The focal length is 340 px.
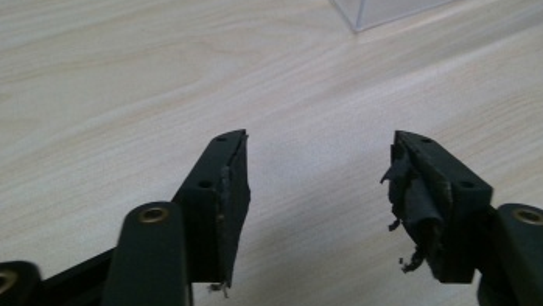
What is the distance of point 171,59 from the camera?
16.6 cm

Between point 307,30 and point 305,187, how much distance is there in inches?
3.37

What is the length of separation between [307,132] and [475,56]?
0.093 metres

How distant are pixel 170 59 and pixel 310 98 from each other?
0.072m

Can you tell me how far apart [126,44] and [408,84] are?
0.140 m

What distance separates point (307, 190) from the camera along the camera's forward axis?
0.131 m

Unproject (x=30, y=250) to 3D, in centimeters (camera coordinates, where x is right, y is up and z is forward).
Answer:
(-8.7, -3.5, 12.8)

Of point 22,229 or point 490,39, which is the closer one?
point 22,229

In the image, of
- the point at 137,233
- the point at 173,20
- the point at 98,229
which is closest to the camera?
the point at 137,233

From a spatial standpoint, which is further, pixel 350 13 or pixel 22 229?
pixel 350 13

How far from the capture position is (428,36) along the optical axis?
16.3 cm

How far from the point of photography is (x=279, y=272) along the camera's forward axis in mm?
119

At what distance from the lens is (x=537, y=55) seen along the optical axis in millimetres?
153

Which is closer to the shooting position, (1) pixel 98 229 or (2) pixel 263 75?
(1) pixel 98 229

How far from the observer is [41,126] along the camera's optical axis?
0.153 meters

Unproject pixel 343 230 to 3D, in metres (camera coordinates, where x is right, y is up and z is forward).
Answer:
(0.026, -0.029, 0.124)

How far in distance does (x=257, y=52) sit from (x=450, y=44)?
9.6 cm

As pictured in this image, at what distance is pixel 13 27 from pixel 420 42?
0.694 ft

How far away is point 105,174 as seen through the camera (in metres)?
0.140

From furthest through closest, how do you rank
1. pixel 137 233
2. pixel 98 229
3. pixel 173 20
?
pixel 173 20 → pixel 98 229 → pixel 137 233

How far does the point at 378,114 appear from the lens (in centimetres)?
14.4

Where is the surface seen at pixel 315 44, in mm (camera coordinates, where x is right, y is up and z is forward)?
(22, 54, 165)

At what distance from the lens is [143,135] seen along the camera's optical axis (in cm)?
14.7
